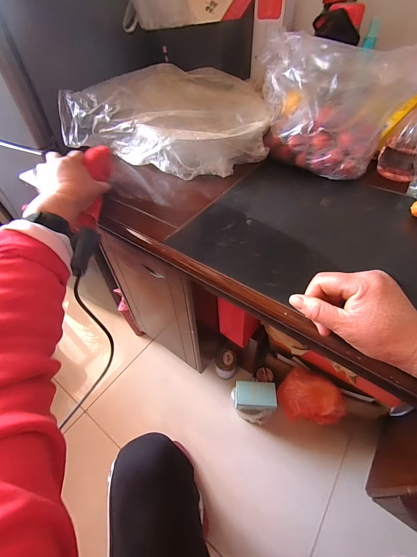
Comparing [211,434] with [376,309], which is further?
[211,434]

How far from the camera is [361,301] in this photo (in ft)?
0.773

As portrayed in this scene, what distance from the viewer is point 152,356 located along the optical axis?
1079 mm

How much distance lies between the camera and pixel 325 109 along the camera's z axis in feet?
1.471

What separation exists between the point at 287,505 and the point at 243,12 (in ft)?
4.555

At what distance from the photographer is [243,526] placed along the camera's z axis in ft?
2.639

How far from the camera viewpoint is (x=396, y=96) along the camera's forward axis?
432 millimetres

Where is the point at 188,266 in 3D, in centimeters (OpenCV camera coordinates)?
(-3.0, -1.8, 37.5)

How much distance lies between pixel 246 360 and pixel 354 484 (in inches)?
18.22

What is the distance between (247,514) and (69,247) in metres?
0.971

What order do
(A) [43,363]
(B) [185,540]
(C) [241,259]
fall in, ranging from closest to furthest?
(A) [43,363]
(C) [241,259]
(B) [185,540]

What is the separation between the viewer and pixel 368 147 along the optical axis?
478 mm

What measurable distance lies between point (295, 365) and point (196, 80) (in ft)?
2.795

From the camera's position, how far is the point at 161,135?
19.33 inches

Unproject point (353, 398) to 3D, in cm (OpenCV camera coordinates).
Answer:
(46.0, 38.1, 81.3)

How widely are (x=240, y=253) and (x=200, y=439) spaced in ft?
2.823

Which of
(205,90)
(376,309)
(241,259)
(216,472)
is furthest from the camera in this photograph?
(216,472)

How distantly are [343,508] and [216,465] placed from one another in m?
0.399

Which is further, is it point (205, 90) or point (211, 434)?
point (211, 434)

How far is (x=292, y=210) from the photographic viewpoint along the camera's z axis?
0.441 meters

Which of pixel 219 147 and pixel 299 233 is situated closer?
pixel 299 233

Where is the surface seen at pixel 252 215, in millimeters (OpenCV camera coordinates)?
(75, -109, 442)

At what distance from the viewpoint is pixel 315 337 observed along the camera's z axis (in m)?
0.301
